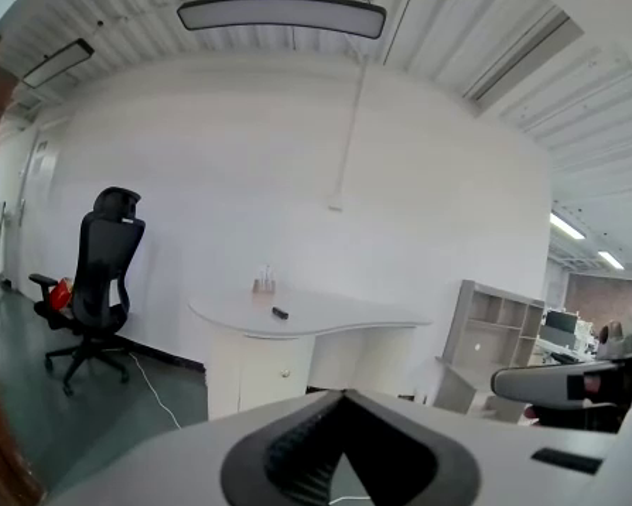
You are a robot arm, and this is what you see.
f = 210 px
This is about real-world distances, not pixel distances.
how far between pixel (x=327, y=168) and pixel (x=226, y=338)
1.18 m.
which one closer to camera, pixel (x=327, y=168) or pixel (x=266, y=300)?
Pixel (x=266, y=300).
What's the depth of pixel (x=272, y=106) in this frame?
1.42 m.
